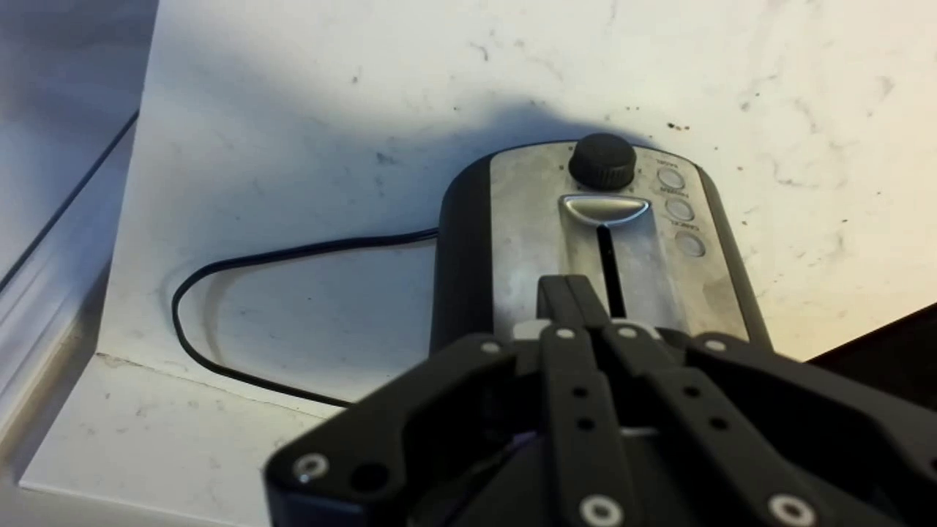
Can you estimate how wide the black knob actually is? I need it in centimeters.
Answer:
2.7 cm.
